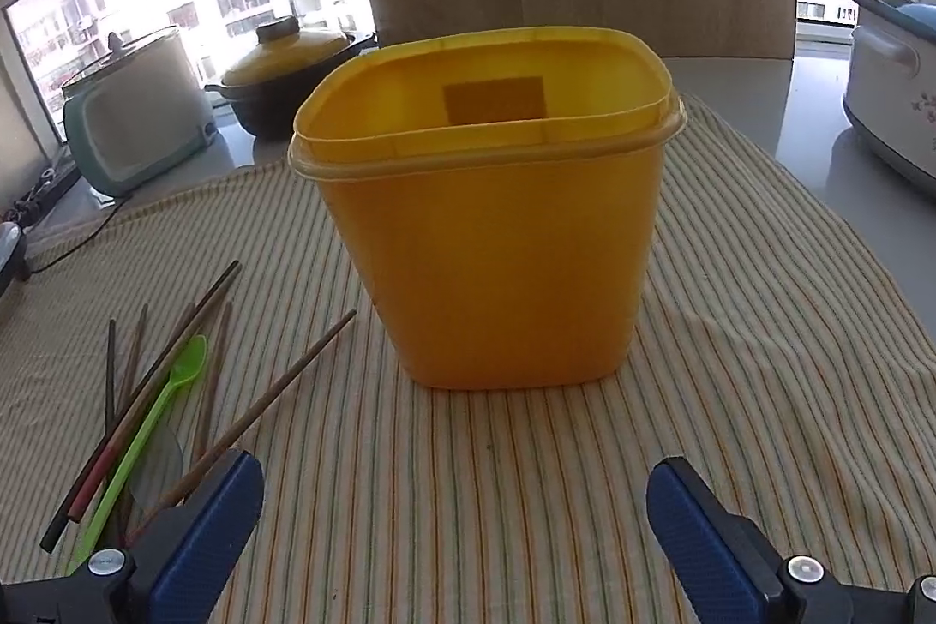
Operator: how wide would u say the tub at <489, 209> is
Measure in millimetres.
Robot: Width-wise, the tub at <489, 209> comes in at 117 mm.
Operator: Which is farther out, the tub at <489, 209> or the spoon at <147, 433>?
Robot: Given the tub at <489, 209> and the spoon at <147, 433>, the farther one from the lens is the spoon.
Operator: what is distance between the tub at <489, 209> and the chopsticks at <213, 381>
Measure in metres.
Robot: Measured point to point, the tub at <489, 209> and the chopsticks at <213, 381> are 0.211 m apart.
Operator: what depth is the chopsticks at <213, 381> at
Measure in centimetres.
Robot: The chopsticks at <213, 381> lies at roughly 29.1 cm from the camera.
